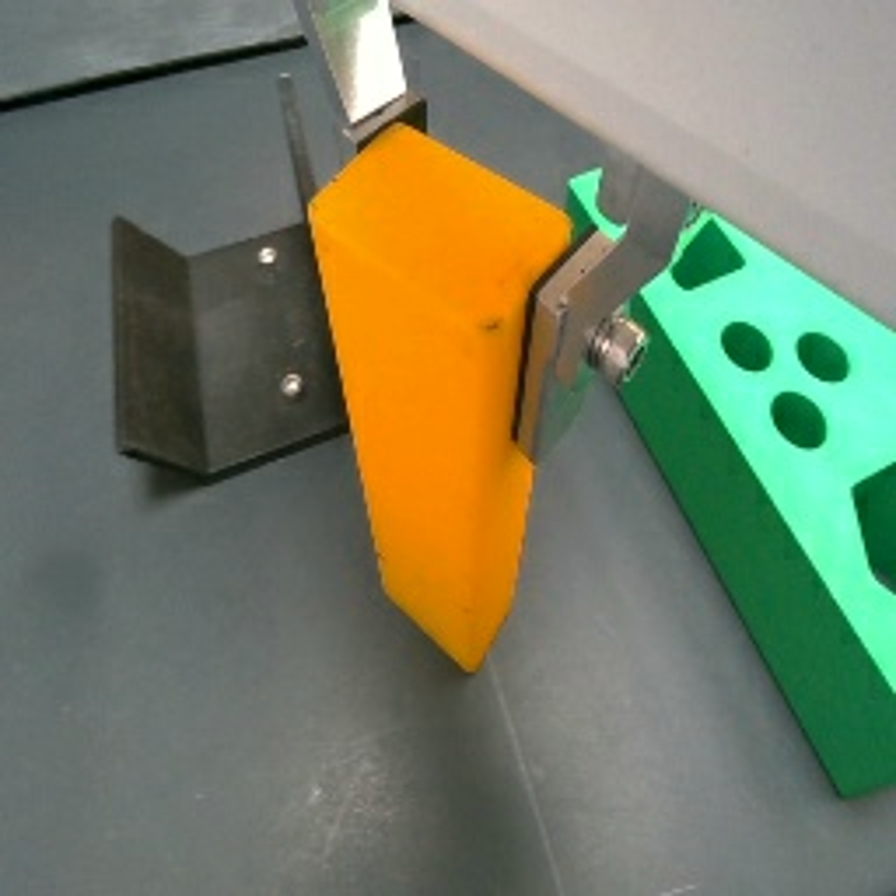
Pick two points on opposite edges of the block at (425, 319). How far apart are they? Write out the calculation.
Physical size ≈ 14.3 cm
Endpoints: (385, 586), (451, 150)
Size in the image = √((451 - 385)² + (586 - 150)²) = 441 px
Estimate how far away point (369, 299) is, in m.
0.132
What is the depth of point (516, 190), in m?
0.128
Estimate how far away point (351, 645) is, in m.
0.228
